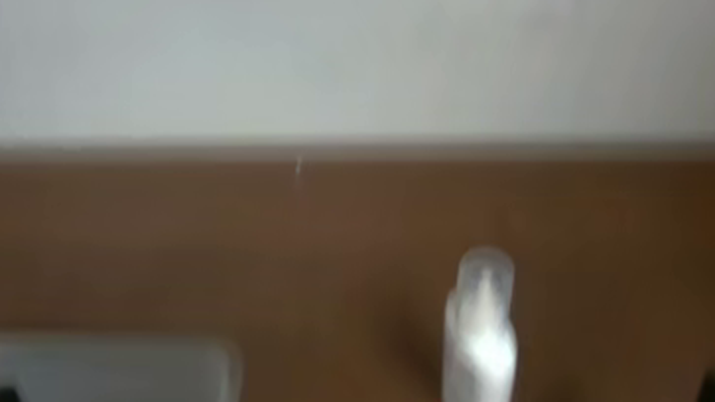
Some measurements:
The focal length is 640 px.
Q: Would you say the point at 432,316 or the point at 20,196 is farther from the camera?
A: point at 20,196
Q: Which one's nearer, the point at 580,176 or the point at 282,320?
A: point at 282,320
Q: Estimate the camera's range to the point at 156,182. Answer in cm. No need to be exact. Just the number.
A: 67
